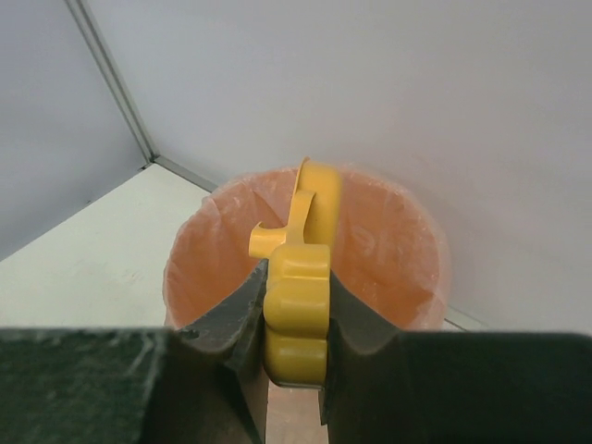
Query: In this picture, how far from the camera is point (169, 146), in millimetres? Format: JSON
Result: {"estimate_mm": 834}
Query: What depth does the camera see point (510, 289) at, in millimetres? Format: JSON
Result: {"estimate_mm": 422}
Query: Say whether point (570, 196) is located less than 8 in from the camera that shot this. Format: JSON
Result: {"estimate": false}
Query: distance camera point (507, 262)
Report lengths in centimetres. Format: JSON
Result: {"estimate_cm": 40.0}
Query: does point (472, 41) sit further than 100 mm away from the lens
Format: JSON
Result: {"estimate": true}
